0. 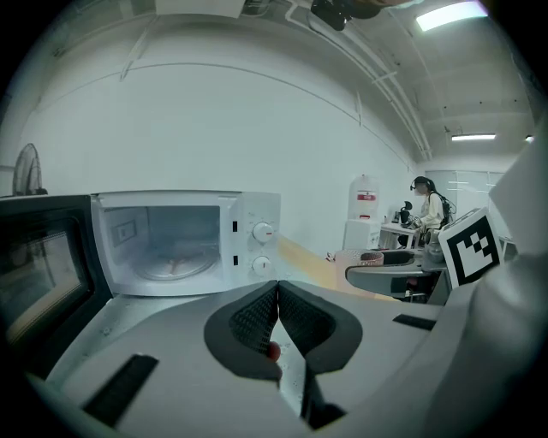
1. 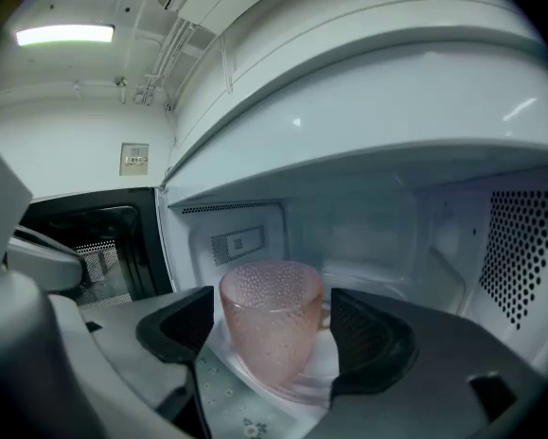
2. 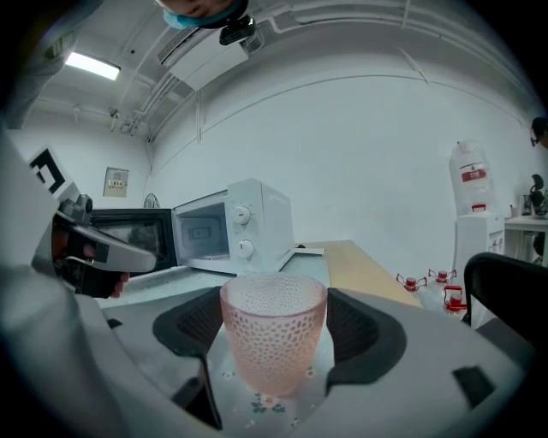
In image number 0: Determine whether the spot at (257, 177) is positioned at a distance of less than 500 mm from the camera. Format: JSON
{"answer": false}
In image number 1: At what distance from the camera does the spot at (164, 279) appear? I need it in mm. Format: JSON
{"answer_mm": 154}
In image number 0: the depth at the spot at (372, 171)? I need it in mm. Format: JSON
{"answer_mm": 1529}
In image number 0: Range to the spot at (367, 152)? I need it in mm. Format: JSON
{"answer_mm": 1452}
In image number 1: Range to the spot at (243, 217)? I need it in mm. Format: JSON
{"answer_mm": 282}
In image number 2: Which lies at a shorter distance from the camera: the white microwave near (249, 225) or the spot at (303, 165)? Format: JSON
{"answer": "white microwave near (249, 225)"}
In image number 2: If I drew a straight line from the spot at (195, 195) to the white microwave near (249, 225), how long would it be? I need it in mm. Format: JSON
{"answer_mm": 1388}
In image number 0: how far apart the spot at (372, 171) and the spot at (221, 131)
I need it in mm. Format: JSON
{"answer_mm": 1923}
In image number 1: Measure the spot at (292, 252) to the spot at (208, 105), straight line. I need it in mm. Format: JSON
{"answer_mm": 1785}
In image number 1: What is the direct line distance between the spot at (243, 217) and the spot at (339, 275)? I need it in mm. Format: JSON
{"answer_mm": 237}
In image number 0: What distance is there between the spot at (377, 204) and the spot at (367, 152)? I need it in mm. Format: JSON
{"answer_mm": 829}
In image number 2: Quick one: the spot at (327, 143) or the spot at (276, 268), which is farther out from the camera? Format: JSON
{"answer": "spot at (327, 143)"}
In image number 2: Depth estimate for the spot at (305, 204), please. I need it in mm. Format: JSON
{"answer_mm": 887}
